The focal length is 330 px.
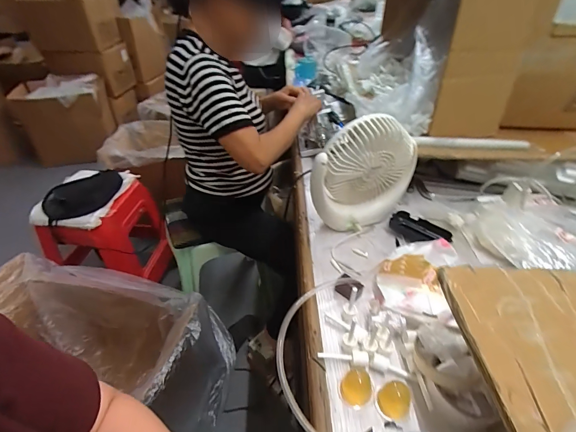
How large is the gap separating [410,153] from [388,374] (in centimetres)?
36.7

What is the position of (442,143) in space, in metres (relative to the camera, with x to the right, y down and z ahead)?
(0.308, -0.145, 0.654)

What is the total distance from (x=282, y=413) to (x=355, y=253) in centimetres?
69.8

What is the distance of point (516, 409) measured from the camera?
25.5 centimetres

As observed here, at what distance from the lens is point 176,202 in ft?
3.713

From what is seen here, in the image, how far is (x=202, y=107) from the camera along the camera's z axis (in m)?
0.709

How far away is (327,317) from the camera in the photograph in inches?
19.11

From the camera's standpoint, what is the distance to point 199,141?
2.726ft

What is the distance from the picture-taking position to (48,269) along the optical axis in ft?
3.120

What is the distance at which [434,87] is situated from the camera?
24.65 inches

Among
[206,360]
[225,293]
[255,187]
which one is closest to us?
[206,360]

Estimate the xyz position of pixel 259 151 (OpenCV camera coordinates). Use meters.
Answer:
(-0.066, -0.147, 0.746)

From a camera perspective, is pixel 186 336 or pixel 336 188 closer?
pixel 336 188

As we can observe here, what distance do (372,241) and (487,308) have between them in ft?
1.001

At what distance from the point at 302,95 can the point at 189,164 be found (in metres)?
0.366

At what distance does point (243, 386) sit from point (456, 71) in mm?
1087

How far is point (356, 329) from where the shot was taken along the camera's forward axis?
45.2 centimetres

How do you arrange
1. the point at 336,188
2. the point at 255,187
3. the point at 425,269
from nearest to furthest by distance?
1. the point at 425,269
2. the point at 336,188
3. the point at 255,187

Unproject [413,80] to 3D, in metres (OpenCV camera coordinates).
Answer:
(0.257, -0.277, 0.671)

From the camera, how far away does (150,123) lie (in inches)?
68.65

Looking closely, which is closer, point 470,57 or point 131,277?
point 470,57

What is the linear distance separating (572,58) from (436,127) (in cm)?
27.3

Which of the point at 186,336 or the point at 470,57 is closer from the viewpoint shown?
the point at 470,57
